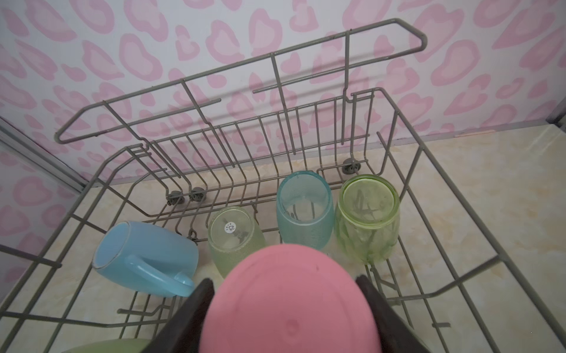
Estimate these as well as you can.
**please estimate depth for the surface at [129, 256]**
about 23.1 cm

**please estimate depth for the surface at [241, 333]**
about 6.9 cm

**depth from camera for the surface at [249, 282]**
about 7.6 cm

**which one is more distant the surface at [281, 194] or the surface at [301, 317]**
the surface at [281, 194]

**Find the distance between the surface at [132, 55] and the camera.**
about 35.2 cm

**how far away is the surface at [269, 45] from the camera in this shot**
about 33.8 cm

